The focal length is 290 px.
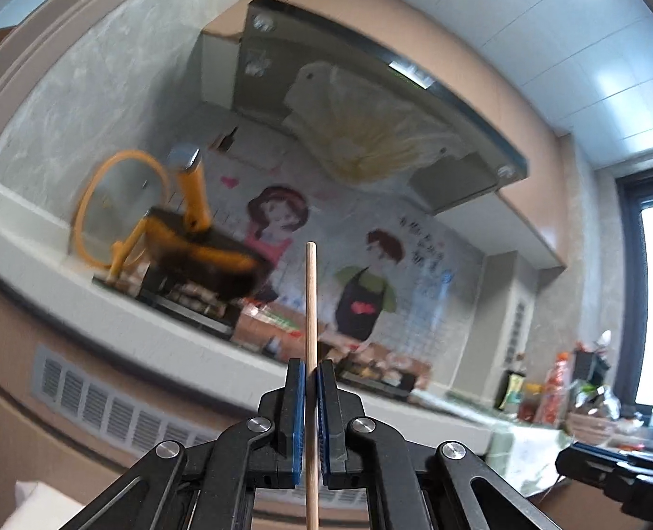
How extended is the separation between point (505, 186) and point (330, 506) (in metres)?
0.95

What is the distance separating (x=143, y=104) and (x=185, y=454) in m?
0.80

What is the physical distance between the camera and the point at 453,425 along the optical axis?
38.2 centimetres

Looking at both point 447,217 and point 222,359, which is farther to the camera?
point 447,217

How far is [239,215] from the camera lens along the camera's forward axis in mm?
904

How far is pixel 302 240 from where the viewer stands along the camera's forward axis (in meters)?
0.96

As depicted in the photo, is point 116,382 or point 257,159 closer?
point 116,382

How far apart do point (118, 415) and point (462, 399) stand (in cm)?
112.9

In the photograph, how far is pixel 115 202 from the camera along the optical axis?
1.936 ft

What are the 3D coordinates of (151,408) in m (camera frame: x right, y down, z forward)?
(-0.206, 0.166, 0.270)

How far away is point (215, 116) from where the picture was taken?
3.009 feet

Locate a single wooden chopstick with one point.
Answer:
(310, 310)

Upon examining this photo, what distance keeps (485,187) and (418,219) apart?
1.094 feet

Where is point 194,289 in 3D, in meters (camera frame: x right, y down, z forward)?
(-0.249, 0.043, 0.515)

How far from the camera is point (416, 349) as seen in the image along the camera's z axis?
41.75 inches

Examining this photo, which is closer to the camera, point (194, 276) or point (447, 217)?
point (194, 276)

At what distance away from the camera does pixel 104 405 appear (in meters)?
0.25

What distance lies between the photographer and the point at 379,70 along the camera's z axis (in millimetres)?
617
